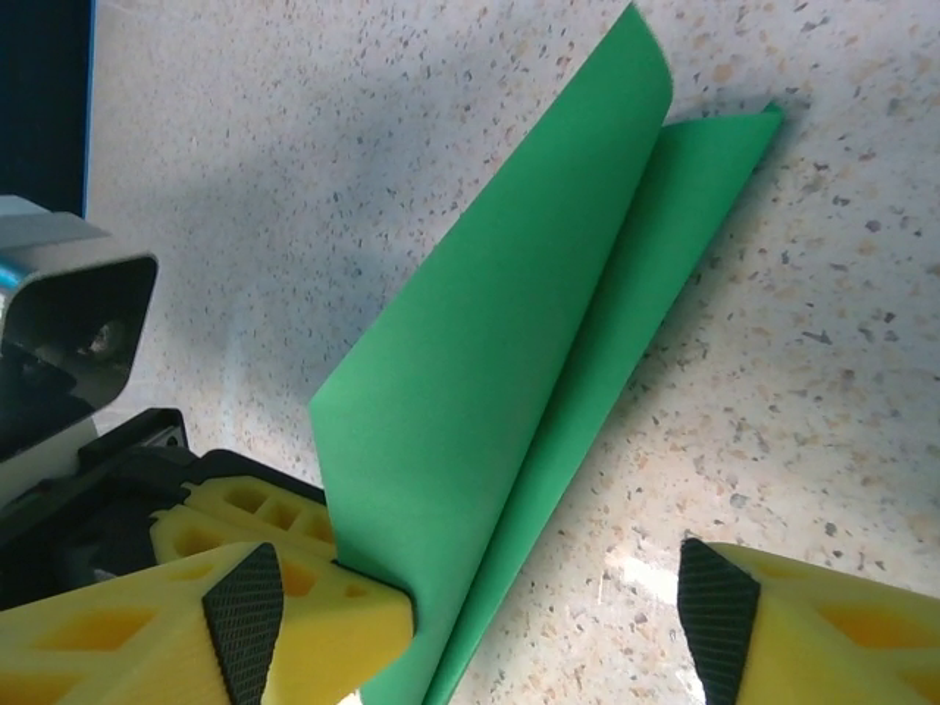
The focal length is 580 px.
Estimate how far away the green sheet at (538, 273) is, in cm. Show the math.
Physical span ≈ 12.7 cm
Edge pixels: (366, 573), (662, 58)
Apparent span = √((662 − 366)² + (573 − 58)²) = 594 px
Depth = focal length × physical span ÷ apparent span = 580 × 12.7 ÷ 594 = 12.4 cm
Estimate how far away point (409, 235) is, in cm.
20.9
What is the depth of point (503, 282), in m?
0.110
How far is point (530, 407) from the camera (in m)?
0.127
